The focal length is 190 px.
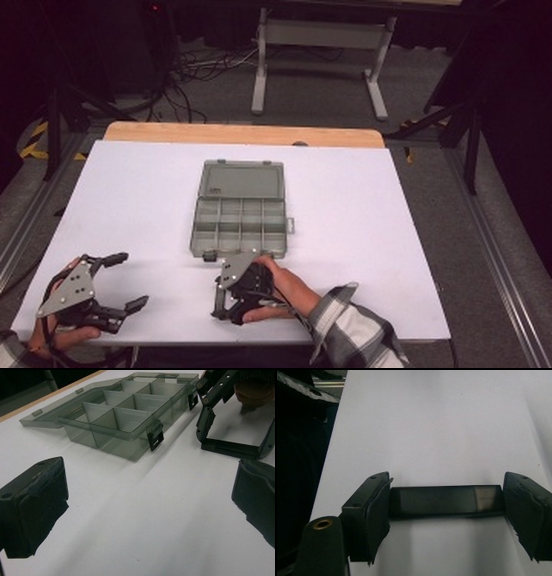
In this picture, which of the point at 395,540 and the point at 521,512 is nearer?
the point at 521,512

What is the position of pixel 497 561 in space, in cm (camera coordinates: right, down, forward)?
(4.2, 4.5, 9.0)

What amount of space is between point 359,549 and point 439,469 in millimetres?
68

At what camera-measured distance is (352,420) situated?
0.138m

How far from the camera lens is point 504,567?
0.089 m

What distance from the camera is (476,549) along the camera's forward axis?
0.307 feet

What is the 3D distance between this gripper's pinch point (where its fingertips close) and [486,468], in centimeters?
2.8

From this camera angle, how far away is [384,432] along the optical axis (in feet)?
0.430

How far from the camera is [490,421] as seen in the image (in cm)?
12.9

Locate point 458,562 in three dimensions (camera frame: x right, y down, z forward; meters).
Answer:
(0.022, 0.045, 0.092)

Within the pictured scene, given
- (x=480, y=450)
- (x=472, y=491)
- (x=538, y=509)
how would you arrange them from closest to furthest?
(x=538, y=509) < (x=472, y=491) < (x=480, y=450)

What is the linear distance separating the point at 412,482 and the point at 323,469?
2.26 inches

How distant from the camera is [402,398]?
5.71 inches

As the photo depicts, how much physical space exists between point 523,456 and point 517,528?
0.201 feet

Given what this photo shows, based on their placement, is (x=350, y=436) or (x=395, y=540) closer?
(x=395, y=540)

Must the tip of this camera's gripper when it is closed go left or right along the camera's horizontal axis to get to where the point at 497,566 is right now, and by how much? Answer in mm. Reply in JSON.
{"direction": "right", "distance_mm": 22}

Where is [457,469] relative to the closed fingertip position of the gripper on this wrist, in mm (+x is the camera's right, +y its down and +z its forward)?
(8, -9, 3)

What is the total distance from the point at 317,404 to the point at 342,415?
13.5 centimetres

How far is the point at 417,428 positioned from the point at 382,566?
3.44 inches

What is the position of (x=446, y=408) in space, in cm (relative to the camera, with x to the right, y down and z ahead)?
(2.4, -4.8, 13.7)

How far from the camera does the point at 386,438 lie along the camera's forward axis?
129mm

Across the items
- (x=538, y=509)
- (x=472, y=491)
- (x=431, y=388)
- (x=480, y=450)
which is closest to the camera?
(x=538, y=509)

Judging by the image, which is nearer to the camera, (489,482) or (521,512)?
(521,512)

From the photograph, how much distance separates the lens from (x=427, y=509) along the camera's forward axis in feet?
0.287

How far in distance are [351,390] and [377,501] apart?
0.385ft

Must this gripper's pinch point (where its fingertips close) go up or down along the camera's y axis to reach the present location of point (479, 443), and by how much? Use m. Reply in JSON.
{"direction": "up", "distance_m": 0.026}

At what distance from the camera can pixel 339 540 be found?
0.053 meters
